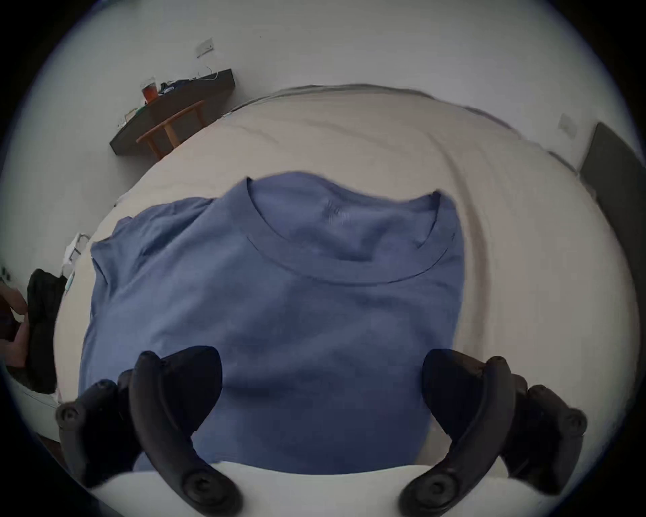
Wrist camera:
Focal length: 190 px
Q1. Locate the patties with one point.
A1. I can't find the patties in this picture.

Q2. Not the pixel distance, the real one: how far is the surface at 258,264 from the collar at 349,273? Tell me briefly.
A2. Approximately 6.2 cm.

